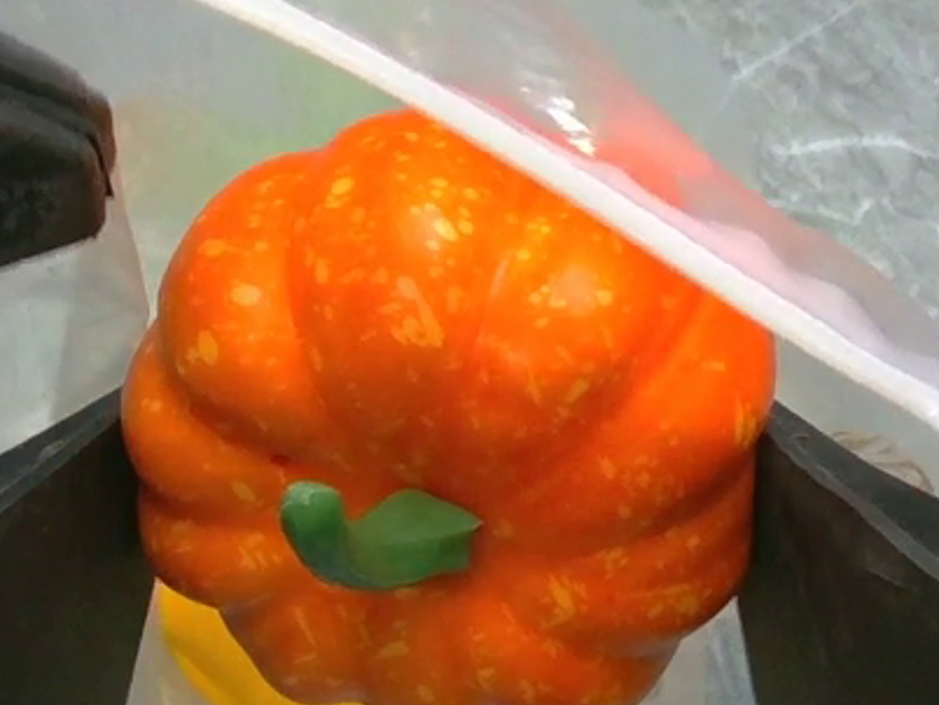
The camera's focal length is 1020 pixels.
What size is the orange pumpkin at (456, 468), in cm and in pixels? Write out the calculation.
Physical size ≈ 7.0 cm
Opposite edges: (162, 284), (703, 622)
Apparent size = √((703 - 162)² + (622 - 284)²) = 638 px
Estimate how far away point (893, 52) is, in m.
0.381
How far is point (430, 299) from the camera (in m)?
0.098
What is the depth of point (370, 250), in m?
0.099
